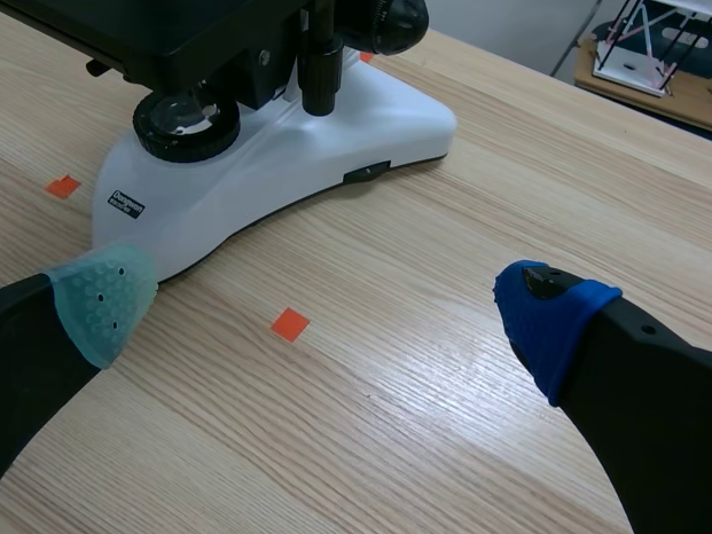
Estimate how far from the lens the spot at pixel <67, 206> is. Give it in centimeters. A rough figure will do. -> 34 centimeters
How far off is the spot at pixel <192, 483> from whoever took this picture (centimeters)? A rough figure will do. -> 25 centimeters
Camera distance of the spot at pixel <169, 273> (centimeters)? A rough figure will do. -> 29 centimeters
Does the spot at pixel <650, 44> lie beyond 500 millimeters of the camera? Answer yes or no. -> yes
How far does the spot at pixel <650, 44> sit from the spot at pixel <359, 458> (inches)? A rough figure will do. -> 45 inches
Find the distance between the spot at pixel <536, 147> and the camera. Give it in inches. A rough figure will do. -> 16 inches
